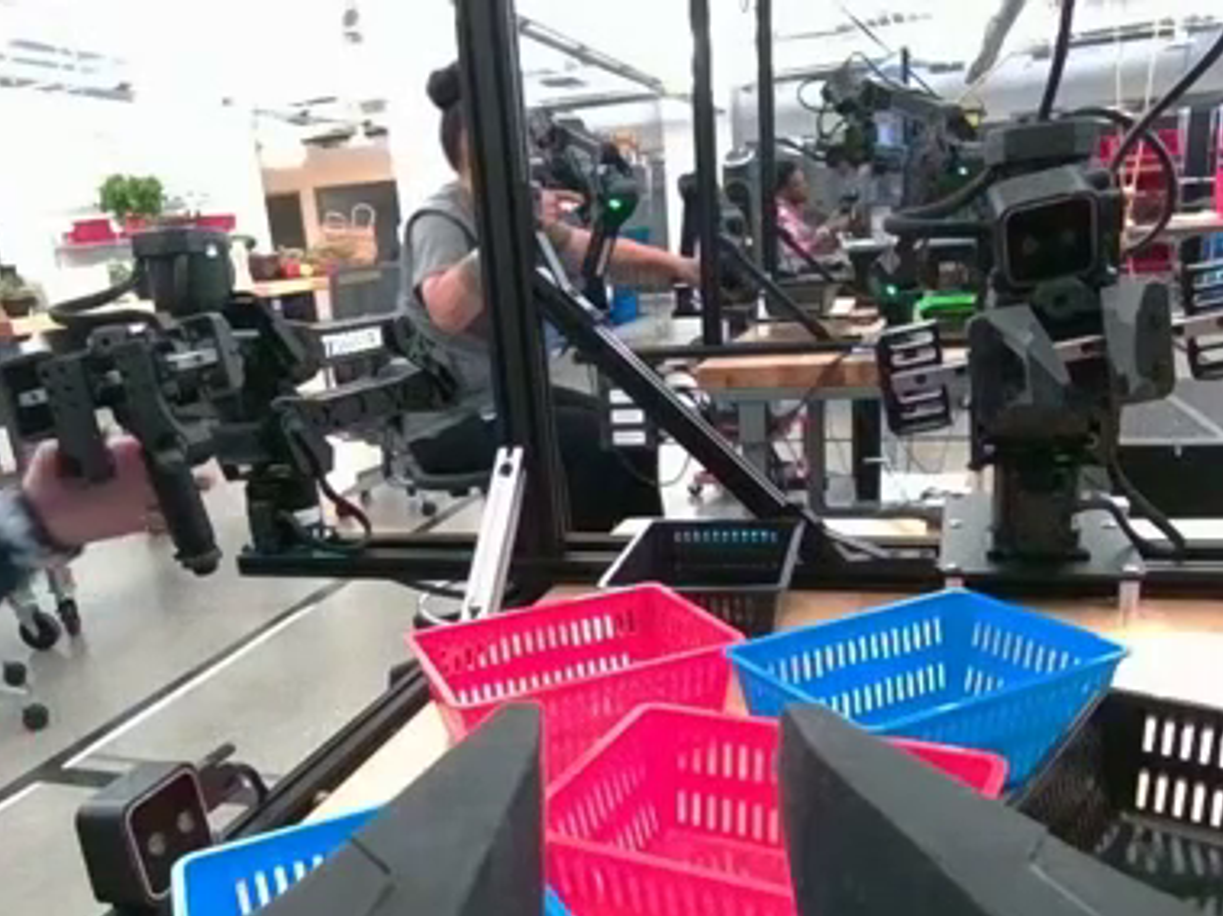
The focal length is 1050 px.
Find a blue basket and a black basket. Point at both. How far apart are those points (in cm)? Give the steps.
Blue basket: pixel (237, 875), depth ~ 37.3 cm
Black basket: pixel (724, 562), depth ~ 81.8 cm
Gap across the image ~ 26.3 cm
Depth gap = 81.8 - 37.3 = 44.5 cm
Straight-line distance = sqrt(gap across the image**2 + depth gap**2) = sqrt(26.3**2 + 44.5**2) = 51.7 cm
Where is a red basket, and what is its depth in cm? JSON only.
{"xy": [659, 891], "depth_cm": 37.2}
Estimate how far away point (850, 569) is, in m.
0.79
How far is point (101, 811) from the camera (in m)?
0.42
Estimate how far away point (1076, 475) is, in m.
0.69
